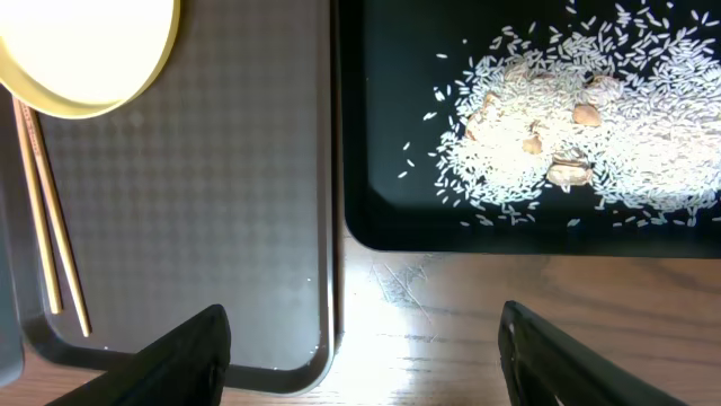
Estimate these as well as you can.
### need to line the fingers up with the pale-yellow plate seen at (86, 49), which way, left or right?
Left.

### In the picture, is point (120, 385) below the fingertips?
Yes.

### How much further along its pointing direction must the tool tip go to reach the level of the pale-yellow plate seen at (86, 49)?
243 millimeters.

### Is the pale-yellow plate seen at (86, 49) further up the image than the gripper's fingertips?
Yes.

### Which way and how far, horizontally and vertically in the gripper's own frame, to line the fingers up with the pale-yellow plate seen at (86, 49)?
220 millimeters to the left, 62 millimeters up.

